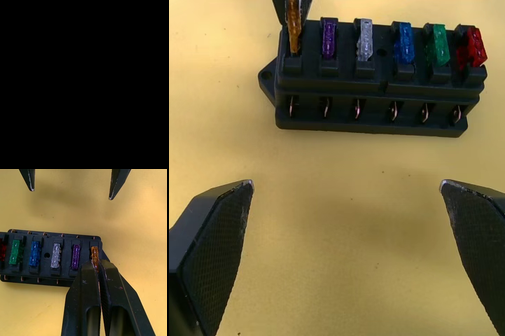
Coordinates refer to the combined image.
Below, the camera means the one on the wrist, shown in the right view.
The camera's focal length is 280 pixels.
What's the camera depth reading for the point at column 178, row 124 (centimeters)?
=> 12.7 cm.
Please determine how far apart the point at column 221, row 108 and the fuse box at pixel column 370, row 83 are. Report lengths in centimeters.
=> 7.3 cm.
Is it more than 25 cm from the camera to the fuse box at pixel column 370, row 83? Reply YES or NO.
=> NO.
